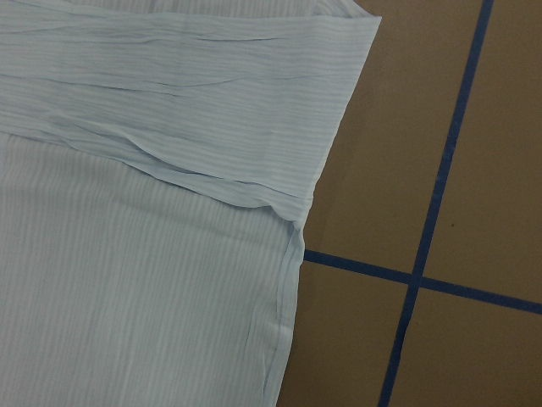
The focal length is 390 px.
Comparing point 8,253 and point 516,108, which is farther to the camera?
point 516,108

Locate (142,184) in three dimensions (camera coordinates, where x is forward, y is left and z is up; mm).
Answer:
(332, 110, 15)

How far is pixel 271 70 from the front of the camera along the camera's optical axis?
13.28 inches

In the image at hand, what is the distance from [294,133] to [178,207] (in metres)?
0.118

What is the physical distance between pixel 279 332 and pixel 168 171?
0.170m

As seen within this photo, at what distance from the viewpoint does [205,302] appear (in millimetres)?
339

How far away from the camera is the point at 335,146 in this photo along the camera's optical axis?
0.346 metres

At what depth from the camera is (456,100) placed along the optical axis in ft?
1.153

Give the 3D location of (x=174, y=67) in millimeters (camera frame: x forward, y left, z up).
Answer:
(332, 83, 114)

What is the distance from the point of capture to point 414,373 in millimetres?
355

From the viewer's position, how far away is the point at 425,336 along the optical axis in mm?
355

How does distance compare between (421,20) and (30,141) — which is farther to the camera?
(421,20)

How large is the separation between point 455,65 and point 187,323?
32.8cm

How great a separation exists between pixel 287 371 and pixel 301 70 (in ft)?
0.865

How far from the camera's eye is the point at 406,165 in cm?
35.0

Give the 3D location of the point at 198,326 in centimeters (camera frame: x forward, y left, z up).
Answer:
(33.9, 6.4, -10.7)

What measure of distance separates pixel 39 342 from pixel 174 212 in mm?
158

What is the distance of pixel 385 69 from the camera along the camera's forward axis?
0.346m

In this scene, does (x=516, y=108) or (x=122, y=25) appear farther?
(x=516, y=108)

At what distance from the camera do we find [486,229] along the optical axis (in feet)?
1.167

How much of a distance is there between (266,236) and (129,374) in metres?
0.166
